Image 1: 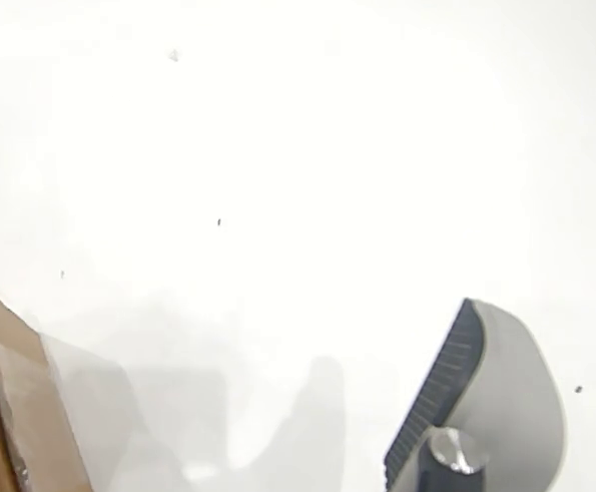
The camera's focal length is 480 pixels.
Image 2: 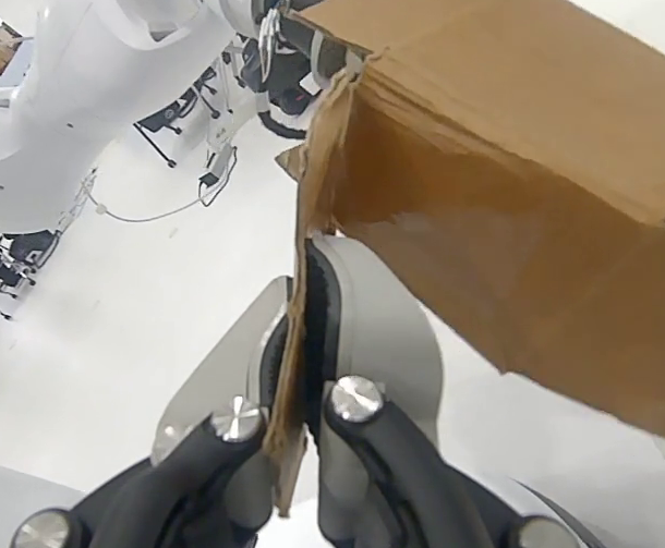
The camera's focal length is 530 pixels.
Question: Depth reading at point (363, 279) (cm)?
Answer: 10.3 centimeters

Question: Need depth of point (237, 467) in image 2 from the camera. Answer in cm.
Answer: 7.8 centimeters

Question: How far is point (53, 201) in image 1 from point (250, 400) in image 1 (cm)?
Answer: 13.0 centimeters

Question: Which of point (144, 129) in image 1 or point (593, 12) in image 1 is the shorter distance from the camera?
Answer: point (144, 129) in image 1

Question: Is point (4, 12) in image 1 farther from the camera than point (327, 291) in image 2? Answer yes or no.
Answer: yes

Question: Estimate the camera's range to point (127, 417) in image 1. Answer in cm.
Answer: 18.0 centimeters

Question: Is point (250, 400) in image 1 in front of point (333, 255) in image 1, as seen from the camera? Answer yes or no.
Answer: yes

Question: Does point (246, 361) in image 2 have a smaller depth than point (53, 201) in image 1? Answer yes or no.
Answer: yes

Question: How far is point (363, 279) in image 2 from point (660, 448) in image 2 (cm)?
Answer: 25.9 centimeters

